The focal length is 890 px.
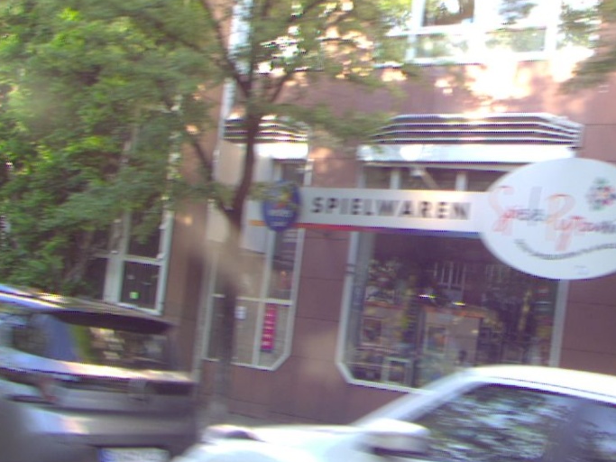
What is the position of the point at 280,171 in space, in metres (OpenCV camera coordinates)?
(-0.43, -0.99, 16.56)

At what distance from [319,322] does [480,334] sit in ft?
21.4

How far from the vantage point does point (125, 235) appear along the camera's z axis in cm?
1656

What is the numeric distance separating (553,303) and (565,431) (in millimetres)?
9988

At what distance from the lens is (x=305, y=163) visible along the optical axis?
16.2 m

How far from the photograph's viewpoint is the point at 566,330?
12.7 metres

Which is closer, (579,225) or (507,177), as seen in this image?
(579,225)

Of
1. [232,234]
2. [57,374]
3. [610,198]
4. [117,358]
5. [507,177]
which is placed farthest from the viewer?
[232,234]

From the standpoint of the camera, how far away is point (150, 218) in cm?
1400

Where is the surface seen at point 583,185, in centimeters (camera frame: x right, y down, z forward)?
(361, -59, 1145)

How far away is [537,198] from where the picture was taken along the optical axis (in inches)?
464

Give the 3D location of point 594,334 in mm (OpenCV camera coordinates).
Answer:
(4172, 1404, 12487)

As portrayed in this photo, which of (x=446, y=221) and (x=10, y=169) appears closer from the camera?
(x=446, y=221)

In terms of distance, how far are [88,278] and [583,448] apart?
14.0 meters

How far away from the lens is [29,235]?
57.1 ft

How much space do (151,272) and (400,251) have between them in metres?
4.50

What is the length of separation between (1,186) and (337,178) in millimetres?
6666

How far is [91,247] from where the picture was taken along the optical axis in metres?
16.4

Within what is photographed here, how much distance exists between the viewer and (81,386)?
578 centimetres

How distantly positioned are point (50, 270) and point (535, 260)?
9.14m

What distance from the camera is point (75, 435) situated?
18.7 feet

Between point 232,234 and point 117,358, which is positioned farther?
point 232,234

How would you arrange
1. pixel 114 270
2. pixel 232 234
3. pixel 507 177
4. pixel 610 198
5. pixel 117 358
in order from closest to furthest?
pixel 117 358
pixel 610 198
pixel 507 177
pixel 232 234
pixel 114 270
